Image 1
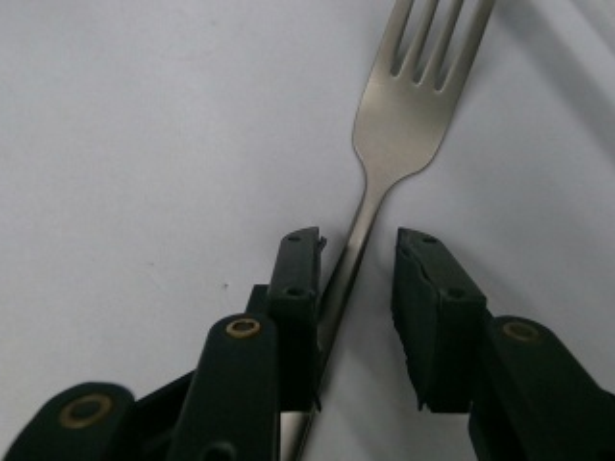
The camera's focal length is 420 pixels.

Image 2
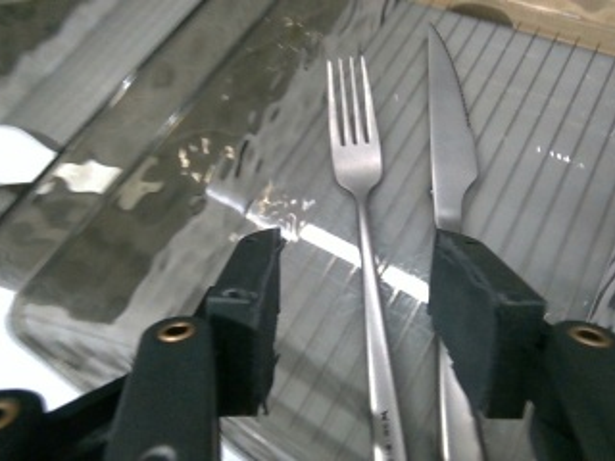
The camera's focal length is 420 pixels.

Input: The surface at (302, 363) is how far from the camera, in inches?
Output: 6.8
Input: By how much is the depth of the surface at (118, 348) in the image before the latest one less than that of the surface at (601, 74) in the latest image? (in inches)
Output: 3.3
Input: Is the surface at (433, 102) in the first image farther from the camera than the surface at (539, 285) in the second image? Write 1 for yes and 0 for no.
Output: 0
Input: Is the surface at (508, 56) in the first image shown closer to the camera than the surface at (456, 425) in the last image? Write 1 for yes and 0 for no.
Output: 1
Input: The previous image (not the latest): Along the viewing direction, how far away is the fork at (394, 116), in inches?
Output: 4.4
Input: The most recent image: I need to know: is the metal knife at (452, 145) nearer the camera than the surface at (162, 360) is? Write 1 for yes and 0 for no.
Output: 0
